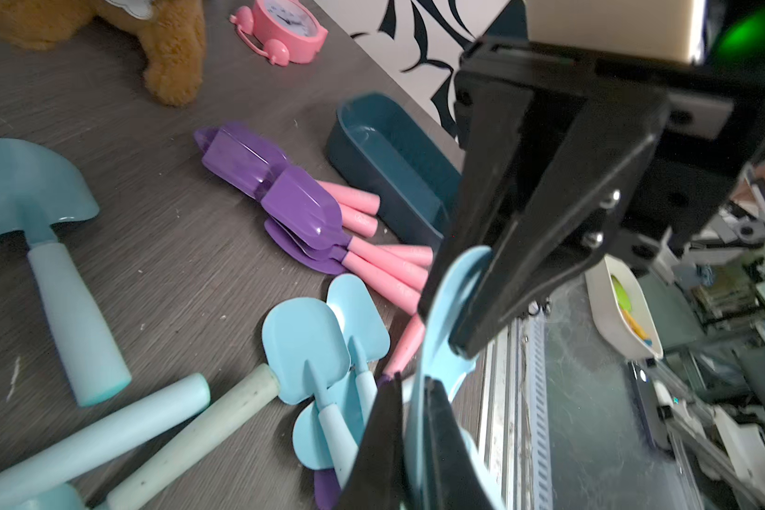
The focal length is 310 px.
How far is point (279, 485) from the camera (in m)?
0.236
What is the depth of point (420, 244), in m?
0.438
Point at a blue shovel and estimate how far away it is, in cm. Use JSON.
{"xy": [42, 189], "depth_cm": 22.1}
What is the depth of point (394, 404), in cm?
8.5
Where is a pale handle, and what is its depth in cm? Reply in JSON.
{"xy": [98, 374], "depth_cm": 19.3}
